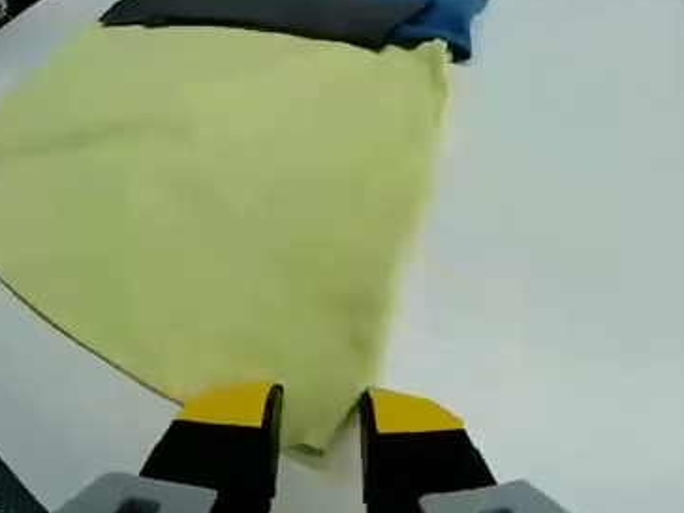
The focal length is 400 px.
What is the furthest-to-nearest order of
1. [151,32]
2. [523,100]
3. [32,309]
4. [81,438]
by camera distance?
[151,32]
[523,100]
[32,309]
[81,438]

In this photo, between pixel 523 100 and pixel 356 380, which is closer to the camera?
pixel 356 380

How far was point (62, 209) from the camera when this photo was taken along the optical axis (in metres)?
0.168

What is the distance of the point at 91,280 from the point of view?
0.484 feet

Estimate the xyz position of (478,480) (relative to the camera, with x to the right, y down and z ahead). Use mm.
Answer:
(28, 47, 69)

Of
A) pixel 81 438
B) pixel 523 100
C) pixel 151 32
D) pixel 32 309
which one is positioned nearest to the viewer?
pixel 81 438

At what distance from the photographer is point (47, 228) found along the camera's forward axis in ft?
0.533

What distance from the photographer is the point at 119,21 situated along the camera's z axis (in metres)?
0.288

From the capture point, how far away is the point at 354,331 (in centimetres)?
13.6

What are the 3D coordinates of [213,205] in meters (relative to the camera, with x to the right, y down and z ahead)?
(-0.057, -0.022, 0.167)

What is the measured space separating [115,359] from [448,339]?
123mm

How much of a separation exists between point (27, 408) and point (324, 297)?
0.134m

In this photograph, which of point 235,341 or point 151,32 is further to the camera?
point 151,32

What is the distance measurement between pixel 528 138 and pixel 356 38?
0.133 m

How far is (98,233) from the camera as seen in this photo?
0.526ft

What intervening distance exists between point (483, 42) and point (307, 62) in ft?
0.441

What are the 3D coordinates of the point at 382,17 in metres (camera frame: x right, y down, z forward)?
(0.032, -0.171, 0.248)

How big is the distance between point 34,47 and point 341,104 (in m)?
0.391

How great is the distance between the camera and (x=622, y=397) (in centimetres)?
11.7

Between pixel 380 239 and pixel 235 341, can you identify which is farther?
pixel 380 239

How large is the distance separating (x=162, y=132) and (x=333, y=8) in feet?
0.560

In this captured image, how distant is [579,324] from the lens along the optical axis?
135 mm

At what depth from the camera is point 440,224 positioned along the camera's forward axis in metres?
0.162
